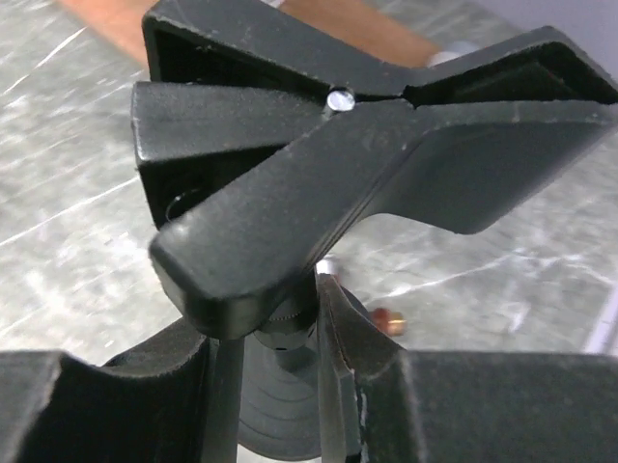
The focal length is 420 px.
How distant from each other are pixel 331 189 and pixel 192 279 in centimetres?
2.9

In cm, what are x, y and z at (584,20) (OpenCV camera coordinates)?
(29.1, -22.3, 44.4)

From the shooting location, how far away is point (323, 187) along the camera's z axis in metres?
0.076

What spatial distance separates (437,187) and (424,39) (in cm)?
43.6

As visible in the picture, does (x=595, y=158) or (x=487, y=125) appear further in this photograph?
(x=595, y=158)

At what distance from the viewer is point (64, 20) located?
1.509ft

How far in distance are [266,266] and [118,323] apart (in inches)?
13.04

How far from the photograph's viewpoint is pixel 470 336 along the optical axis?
363 millimetres

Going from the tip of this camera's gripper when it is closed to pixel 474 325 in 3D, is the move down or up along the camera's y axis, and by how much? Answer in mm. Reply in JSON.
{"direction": "down", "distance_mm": 64}

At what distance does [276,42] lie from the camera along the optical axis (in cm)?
8.8

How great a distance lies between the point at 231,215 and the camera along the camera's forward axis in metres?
0.070

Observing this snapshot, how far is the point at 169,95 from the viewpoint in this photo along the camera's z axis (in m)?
0.083

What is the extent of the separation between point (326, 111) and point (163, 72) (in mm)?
40

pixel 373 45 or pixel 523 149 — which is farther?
pixel 373 45

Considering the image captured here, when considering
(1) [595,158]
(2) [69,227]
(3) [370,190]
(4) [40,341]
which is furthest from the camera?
(1) [595,158]

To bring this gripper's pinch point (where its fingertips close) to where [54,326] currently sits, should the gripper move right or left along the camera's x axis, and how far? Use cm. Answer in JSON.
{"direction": "left", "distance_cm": 20.7}

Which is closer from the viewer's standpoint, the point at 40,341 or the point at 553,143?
the point at 553,143

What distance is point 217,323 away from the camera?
69 mm

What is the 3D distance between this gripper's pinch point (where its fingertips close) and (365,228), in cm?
25.1

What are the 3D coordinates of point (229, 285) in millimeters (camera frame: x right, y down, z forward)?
(-13, 9, 66)

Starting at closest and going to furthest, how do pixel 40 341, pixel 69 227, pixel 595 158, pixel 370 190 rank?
1. pixel 370 190
2. pixel 40 341
3. pixel 69 227
4. pixel 595 158

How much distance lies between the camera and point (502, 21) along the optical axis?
0.489 meters

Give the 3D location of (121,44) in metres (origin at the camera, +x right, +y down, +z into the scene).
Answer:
(-0.200, -0.199, 0.437)

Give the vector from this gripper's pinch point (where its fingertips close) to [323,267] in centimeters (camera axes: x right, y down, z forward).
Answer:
(2.1, 1.2, 19.9)

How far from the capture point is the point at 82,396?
0.039 meters

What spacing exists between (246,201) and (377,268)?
1.046 feet

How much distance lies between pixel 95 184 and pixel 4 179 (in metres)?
0.088
